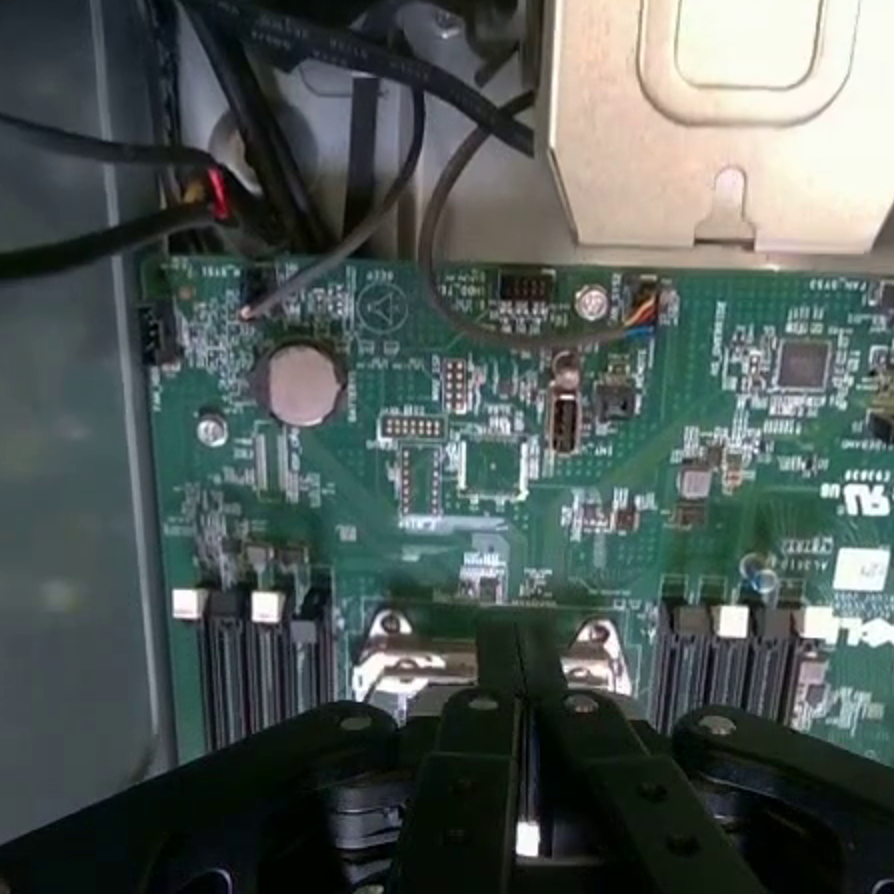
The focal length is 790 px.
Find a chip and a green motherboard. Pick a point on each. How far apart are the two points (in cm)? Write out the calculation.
Chip: at (805, 359), depth ≈ 18.8 cm
Green motherboard: at (765, 489), depth ≈ 19.7 cm
Offset in the image plane ≈ 3.3 cm
Depth offset = 19.7 - 18.8 = 0.9 cm
Distance = √(offset in the image plane² + depth offset²) = √(3.3² + 0.9²) = 3.4 cm
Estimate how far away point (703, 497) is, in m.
0.196
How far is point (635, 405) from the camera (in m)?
0.193
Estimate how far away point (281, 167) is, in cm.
19.0
